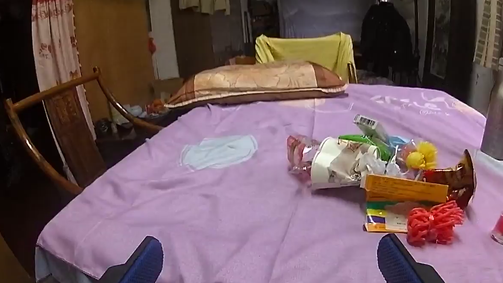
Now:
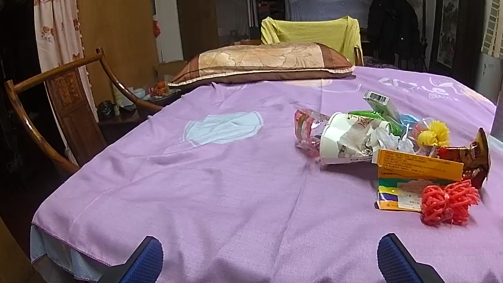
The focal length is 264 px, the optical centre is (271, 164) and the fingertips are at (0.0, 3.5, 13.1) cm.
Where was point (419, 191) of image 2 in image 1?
[406, 213]
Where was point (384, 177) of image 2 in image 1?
[372, 200]
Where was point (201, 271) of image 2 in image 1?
out of view
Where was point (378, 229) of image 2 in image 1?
[366, 251]
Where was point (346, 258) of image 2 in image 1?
[334, 279]
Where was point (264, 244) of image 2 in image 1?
[259, 266]
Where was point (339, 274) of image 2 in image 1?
out of view
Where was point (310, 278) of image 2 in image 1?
out of view
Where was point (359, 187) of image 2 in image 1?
[349, 210]
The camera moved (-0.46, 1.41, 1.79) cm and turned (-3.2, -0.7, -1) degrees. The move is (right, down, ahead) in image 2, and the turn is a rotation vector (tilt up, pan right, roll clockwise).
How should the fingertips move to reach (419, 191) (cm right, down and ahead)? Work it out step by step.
In image 1: (406, 213)
Lens distortion: too large to triangulate
Depth by eye ≈ 26.7 cm
Right of the camera ≈ 16.9 cm
Down from the camera ≈ 3.1 cm
Offset = (right, down, depth) − fingertips = (16.9, 3.1, 26.7) − (0.0, 3.5, 13.1) = (16.9, -0.4, 13.6) cm
Between the fingers? no
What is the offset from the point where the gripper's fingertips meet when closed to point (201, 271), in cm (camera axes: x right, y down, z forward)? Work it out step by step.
In image 1: out of view, so can't triangulate
Depth by eye ≈ 20.2 cm
Right of the camera ≈ -5.9 cm
Down from the camera ≈ 9.0 cm
Offset = (right, down, depth) − fingertips = (-5.9, 9.0, 20.2) − (0.0, 3.5, 13.1) = (-5.9, 5.5, 7.1) cm
Between the fingers? no
